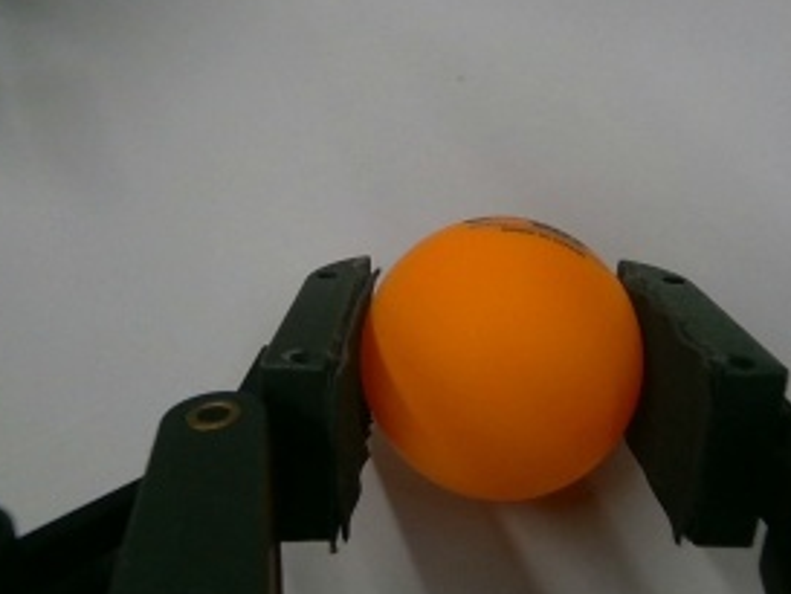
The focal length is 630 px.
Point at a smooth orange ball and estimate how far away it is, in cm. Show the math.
Position in the image: (502, 331)
Edges: (502, 218), (502, 499)
Span in pixels = 499 - 218 = 281 px
Physical span ≈ 3.1 cm
Depth = focal length · physical span / span in pixels = 630 · 3.1 / 281 = 7.0 cm
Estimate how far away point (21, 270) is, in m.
0.14
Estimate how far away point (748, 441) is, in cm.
6.5
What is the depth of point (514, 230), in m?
0.07
